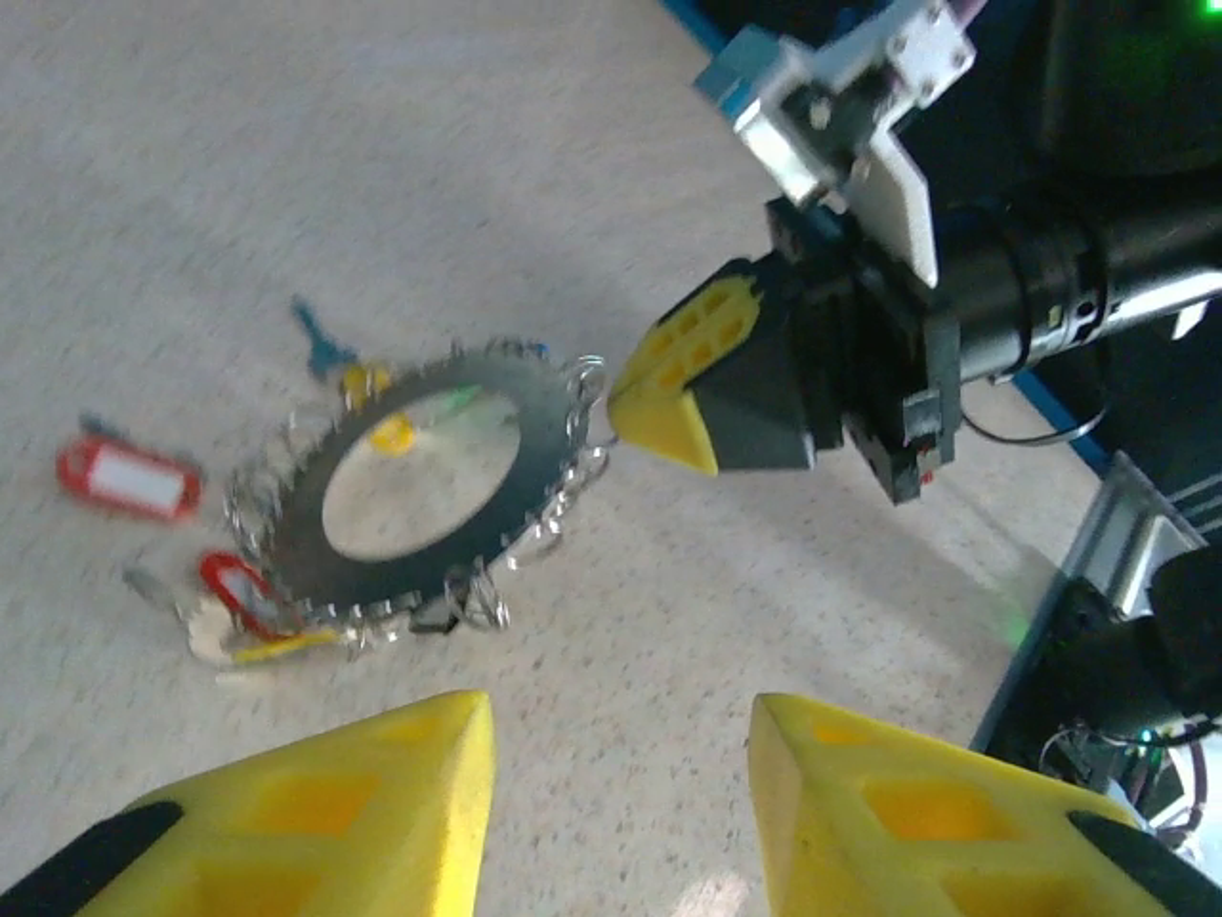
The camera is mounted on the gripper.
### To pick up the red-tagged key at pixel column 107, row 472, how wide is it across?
1.0 inches

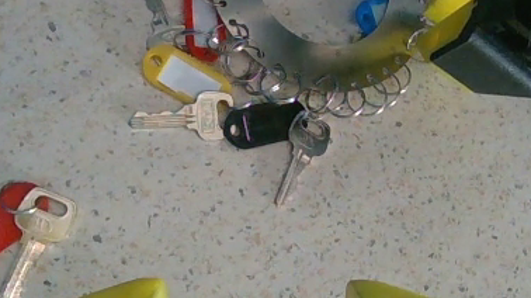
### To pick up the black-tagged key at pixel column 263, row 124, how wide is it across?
0.8 inches

